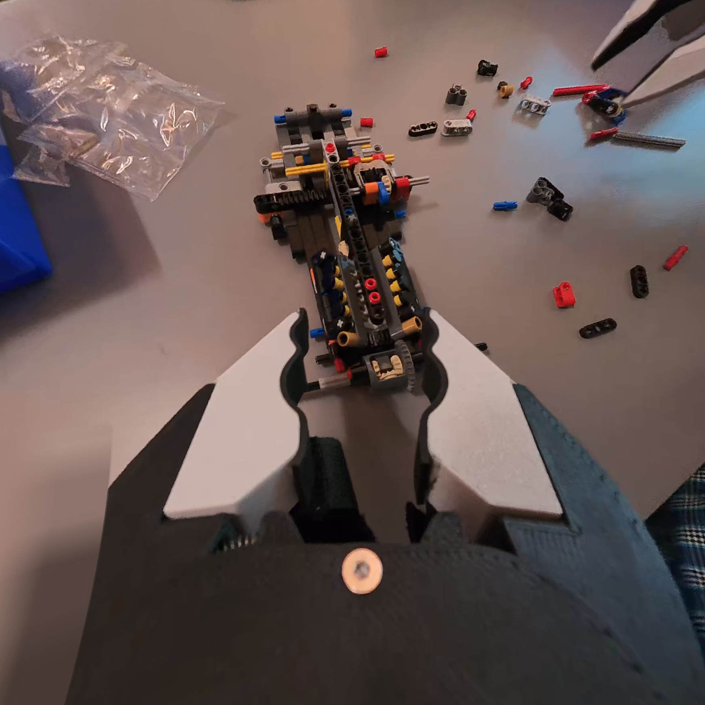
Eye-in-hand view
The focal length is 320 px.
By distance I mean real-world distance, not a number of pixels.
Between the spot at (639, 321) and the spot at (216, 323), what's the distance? Just about 26.7 centimeters.
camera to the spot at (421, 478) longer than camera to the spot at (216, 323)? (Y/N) N
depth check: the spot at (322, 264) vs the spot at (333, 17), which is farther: Looks like the spot at (333, 17).
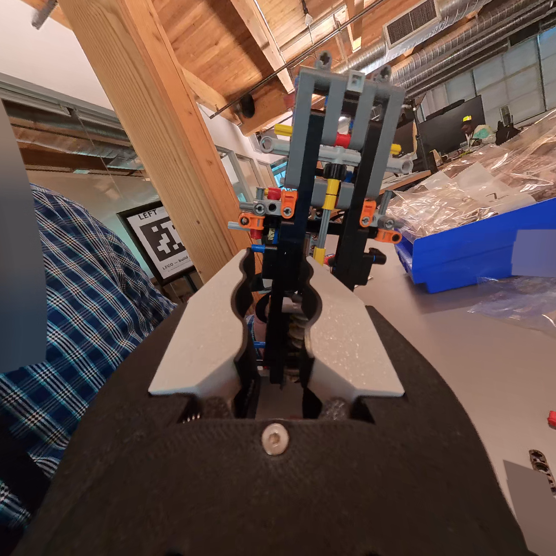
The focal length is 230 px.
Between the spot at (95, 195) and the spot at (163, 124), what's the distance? Just about 302.9 centimeters.
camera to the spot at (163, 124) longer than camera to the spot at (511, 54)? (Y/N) N
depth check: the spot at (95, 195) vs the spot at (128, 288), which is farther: Looks like the spot at (95, 195).
